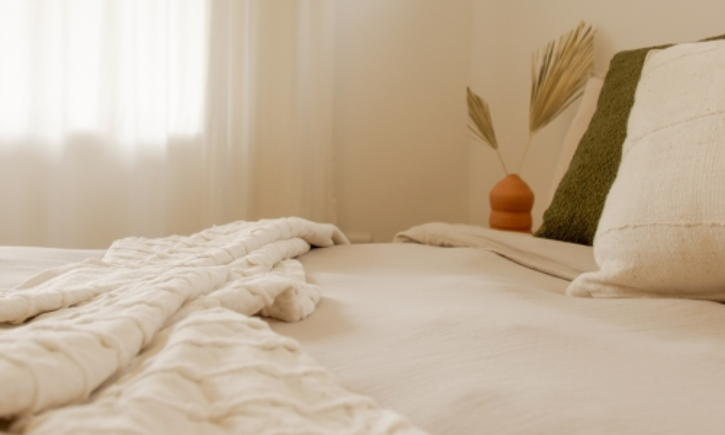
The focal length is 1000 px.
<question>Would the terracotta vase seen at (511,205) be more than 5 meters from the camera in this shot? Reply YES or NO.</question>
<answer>NO</answer>
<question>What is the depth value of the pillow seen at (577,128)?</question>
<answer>2.77 meters</answer>
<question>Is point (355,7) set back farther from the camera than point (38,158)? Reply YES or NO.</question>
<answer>YES</answer>
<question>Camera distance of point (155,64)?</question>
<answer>3.43 meters</answer>
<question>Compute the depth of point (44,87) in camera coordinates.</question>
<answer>3.30 meters</answer>
